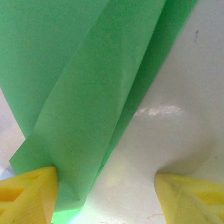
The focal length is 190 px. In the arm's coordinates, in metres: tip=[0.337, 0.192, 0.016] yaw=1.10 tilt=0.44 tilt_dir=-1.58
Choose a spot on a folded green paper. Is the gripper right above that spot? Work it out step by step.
Folded green paper: at (75, 89)
Where the gripper would land: (114, 167)
Error right in the image ≈ -0.016 m
Error up in the image ≈ 0.046 m
Image right, in the arm's axes = (cos(yaw), sin(yaw)) = (cos(1.10), sin(1.10)) = (0.454, 0.891)
Image up, in the arm's axes = (-sin(yaw), cos(yaw)) = (-0.891, 0.454)
Move = error right * image right + error up * image up = -0.016 * (0.454, 0.891) + 0.046 * (-0.891, 0.454) = (-0.048, 0.007) m
New position = tip + move = (0.337, 0.192) + (-0.048, 0.007) = (0.289, 0.199) m
Distance to move = sqrt((-0.048)^2 + 0.007^2) = 0.049 m
Lined up (within 0.02 m)? 0.049 >= 0.02, so no
